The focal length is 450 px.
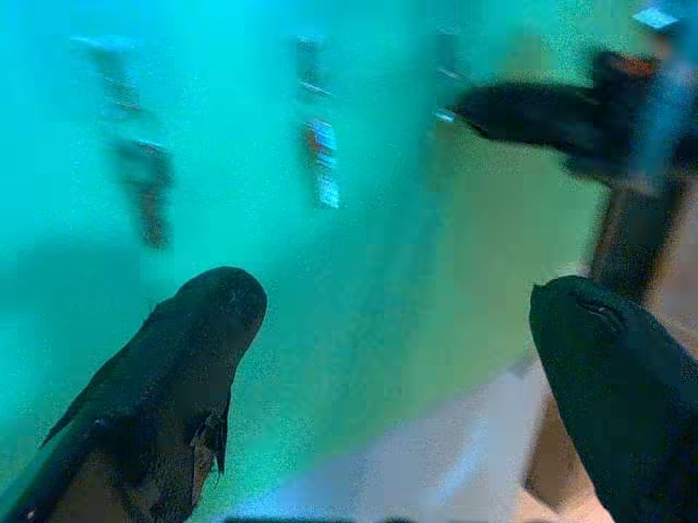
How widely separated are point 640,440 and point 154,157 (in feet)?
0.58

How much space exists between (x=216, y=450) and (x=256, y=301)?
0.03 m

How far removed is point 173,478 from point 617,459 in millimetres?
69

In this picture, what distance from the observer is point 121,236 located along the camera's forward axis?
0.597 feet

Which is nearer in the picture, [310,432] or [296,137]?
[296,137]

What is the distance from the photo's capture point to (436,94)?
0.797ft

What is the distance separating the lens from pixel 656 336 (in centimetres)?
7.1

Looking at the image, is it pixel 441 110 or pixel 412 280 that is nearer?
pixel 441 110

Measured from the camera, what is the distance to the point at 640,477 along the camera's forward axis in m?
0.07

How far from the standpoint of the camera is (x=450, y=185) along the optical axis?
0.925 feet

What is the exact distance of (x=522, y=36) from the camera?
0.841 feet

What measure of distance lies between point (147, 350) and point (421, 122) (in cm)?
21.2

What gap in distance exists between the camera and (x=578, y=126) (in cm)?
22.0

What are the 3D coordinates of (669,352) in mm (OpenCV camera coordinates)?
(49, 14, 68)

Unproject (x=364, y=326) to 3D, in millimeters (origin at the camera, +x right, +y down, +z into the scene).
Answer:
(8, 44, 301)

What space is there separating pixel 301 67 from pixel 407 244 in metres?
0.13

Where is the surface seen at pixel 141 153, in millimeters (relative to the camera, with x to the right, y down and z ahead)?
(-82, -42, 172)

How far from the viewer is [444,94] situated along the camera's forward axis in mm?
246

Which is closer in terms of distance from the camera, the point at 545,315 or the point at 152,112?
the point at 545,315

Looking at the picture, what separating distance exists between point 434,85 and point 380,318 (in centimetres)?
15.2

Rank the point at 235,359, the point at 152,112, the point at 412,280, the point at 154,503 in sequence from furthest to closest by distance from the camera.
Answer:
the point at 412,280, the point at 152,112, the point at 235,359, the point at 154,503

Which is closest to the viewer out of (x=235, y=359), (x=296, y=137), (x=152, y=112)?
(x=235, y=359)

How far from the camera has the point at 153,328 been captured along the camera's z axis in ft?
0.23
